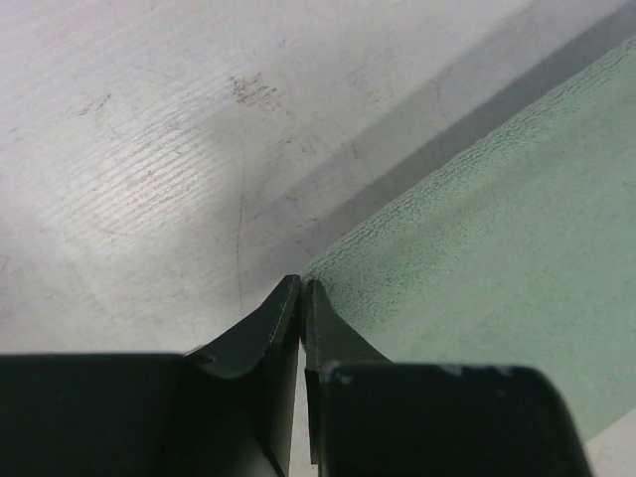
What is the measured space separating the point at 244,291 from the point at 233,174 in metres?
0.058

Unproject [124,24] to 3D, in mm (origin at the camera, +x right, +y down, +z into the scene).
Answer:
(-79, -90, 159)

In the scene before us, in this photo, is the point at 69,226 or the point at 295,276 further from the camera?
the point at 69,226

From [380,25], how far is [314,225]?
97 millimetres

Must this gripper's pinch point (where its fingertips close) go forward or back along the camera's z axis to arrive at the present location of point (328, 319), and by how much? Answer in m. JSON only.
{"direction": "back", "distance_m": 0.049}

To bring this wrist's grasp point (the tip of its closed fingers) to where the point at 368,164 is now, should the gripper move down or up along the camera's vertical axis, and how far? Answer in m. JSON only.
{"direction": "up", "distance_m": 0.056}

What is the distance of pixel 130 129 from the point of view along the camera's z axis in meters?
0.169

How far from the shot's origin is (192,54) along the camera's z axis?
6.56 inches

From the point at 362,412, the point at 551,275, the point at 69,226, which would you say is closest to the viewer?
the point at 362,412

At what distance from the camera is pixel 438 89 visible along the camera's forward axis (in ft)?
0.625

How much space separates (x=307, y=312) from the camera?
4.16 inches

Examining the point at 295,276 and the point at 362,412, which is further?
the point at 295,276

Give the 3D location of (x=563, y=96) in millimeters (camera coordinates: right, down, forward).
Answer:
(110, -65, 172)

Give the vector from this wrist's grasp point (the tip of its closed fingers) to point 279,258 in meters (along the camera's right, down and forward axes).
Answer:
(-0.013, -0.009, 0.046)

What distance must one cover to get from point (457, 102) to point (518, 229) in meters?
0.071

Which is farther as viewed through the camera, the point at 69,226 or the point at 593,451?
the point at 593,451

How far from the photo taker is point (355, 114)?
186mm

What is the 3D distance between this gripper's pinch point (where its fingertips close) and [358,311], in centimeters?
4.1

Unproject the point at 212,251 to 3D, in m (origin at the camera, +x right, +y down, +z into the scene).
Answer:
(-0.050, 0.004, 0.189)

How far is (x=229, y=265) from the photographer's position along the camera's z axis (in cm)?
19.2

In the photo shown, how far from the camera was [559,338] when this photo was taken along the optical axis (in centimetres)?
23.1

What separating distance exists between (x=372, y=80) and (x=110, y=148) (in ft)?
0.401

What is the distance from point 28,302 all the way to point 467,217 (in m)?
0.208

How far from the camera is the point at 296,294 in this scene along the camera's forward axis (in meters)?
0.125

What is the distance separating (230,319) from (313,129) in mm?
102

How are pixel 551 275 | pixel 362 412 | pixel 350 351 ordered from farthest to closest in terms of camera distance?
1. pixel 551 275
2. pixel 350 351
3. pixel 362 412

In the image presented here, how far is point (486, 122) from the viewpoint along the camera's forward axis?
0.199 meters
